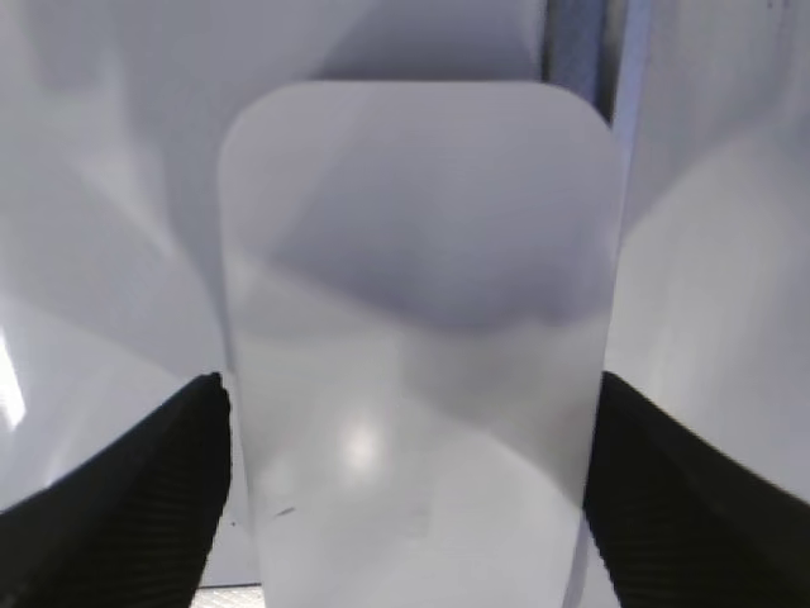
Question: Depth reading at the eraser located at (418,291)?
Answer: Roughly 99 millimetres.

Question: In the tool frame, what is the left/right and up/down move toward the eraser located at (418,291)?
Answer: I'd say 2 millimetres to the right and 31 millimetres up.

